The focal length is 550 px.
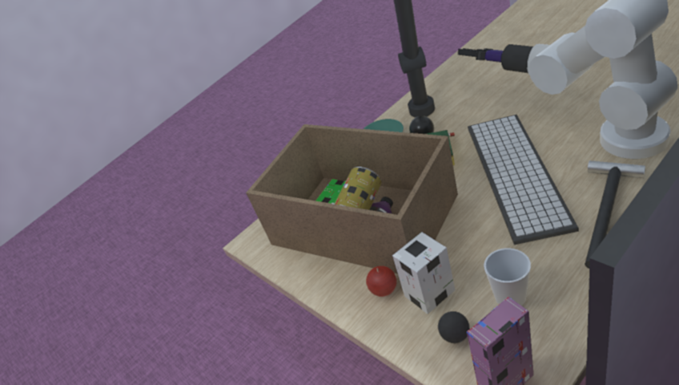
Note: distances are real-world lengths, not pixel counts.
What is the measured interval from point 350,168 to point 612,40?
64.2 centimetres

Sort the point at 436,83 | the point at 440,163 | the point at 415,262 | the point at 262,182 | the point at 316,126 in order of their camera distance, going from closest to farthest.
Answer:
the point at 415,262, the point at 440,163, the point at 262,182, the point at 316,126, the point at 436,83

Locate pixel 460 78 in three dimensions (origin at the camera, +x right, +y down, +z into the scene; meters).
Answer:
(0.368, -0.346, 1.674)

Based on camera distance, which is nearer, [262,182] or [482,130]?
[262,182]

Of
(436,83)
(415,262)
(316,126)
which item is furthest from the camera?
(436,83)

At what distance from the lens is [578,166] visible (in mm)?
1259

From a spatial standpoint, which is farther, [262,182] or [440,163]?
[262,182]

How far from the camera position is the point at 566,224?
111.9 cm

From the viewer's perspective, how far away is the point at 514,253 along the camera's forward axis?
1.013m

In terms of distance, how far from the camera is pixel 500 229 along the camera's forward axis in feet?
3.867

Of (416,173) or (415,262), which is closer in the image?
(415,262)

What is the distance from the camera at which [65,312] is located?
2293mm

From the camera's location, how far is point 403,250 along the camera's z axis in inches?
40.76

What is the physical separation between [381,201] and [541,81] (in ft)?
1.686

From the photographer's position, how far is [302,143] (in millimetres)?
1369

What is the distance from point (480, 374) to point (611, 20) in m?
0.727

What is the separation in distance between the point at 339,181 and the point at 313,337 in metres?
0.704

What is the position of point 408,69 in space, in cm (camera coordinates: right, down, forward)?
(18.5, -32.8, 147.6)

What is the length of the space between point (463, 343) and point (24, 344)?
194.9 cm

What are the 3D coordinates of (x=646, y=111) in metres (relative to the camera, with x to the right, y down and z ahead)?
(0.631, -0.167, 1.135)

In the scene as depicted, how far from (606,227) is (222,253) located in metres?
1.605

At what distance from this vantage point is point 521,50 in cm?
140.4

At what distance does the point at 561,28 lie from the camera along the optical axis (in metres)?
1.737
